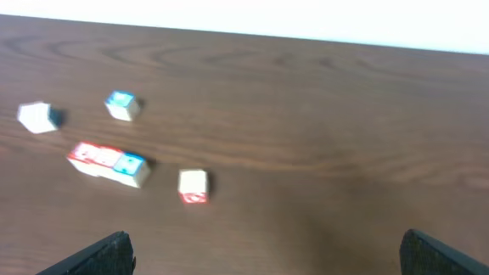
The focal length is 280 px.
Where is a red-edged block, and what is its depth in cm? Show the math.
Location: (82, 155)
Edges: (82, 171), (84, 142)
Size in the image = sqrt((84 - 82)**2 + (171 - 142)**2) = 29 px
Actual size ~ 3.9 cm
Distance from the camera = focal length * actual size / size in the image = 280 * 3.9 / 29 = 37.7 cm
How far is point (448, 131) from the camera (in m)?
0.457
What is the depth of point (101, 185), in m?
0.363
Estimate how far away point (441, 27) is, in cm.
58.3
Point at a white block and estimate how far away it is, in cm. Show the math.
Location: (37, 115)
Edges: (35, 102), (41, 132)
Size in the image = sqrt((41 - 35)**2 + (132 - 102)**2) = 31 px
Actual size ~ 4.5 cm
Distance from the camera = focal length * actual size / size in the image = 280 * 4.5 / 31 = 40.6 cm
